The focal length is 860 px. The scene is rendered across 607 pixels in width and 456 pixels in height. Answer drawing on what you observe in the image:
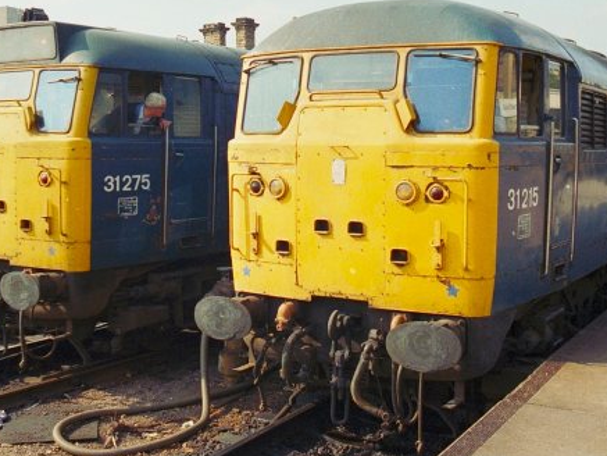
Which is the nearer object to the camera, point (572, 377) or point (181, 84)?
point (572, 377)

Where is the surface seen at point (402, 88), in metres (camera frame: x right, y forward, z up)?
(0.73, 6.30, 1.03)

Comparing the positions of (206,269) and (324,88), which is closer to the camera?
(324,88)

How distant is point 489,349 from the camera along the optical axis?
631cm

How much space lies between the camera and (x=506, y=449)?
5211mm

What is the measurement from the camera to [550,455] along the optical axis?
16.8 ft

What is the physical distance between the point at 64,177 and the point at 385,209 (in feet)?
11.6

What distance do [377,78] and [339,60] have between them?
1.24 feet

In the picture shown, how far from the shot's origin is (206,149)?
9.85 metres

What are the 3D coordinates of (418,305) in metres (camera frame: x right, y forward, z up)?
(0.82, 6.16, -0.55)

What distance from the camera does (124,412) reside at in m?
7.48

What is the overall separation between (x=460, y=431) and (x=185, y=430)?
2239 mm

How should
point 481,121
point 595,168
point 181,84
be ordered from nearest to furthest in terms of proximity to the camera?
point 481,121 → point 595,168 → point 181,84

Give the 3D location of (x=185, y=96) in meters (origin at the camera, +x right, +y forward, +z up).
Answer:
(-1.34, 9.66, 1.49)

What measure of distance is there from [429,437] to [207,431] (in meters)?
1.86

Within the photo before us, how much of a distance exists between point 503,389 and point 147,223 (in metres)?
4.10

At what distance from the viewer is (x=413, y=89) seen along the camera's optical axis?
20.6ft

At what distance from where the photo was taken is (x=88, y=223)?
835cm

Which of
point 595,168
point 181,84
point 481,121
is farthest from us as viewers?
point 181,84

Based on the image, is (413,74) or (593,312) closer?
(413,74)

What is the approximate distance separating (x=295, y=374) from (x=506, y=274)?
71.2 inches

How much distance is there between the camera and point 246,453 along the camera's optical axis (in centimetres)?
653

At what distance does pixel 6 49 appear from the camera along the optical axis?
8.92m
